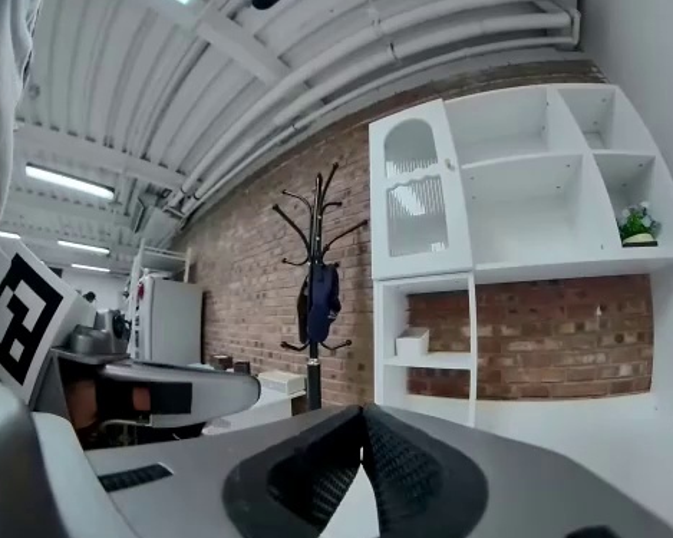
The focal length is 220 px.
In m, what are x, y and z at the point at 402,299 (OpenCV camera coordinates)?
(0.260, 0.117, 0.817)

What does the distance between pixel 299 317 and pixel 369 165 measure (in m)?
0.961

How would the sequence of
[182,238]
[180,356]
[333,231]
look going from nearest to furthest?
[333,231] → [180,356] → [182,238]

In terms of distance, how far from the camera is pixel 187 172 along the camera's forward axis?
2.489 metres

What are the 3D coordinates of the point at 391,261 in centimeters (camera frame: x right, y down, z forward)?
(16.7, -2.4, 65.0)

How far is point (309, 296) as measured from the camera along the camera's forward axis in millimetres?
797

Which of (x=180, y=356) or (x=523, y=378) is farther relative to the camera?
(x=180, y=356)

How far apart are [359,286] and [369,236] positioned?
268mm

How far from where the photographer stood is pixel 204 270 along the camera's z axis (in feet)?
7.721

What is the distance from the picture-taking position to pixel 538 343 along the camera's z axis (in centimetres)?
56.4

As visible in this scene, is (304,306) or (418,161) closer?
(418,161)

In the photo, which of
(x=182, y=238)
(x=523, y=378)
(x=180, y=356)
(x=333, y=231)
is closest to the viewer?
(x=523, y=378)

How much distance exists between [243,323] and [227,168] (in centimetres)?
144.1

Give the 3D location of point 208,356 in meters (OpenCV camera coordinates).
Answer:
(-1.331, 0.854, 1.962)

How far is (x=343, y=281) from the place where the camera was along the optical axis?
115.9 centimetres

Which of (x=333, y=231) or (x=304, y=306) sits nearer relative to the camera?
(x=304, y=306)

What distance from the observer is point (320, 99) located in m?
1.340

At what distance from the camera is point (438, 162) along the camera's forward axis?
2.049ft

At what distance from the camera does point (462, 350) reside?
0.726 meters

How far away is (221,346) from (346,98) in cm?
221.1

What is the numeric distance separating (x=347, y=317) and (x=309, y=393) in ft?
1.490

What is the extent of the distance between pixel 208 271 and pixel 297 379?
1.753 meters

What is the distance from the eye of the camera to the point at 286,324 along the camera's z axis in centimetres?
135.8
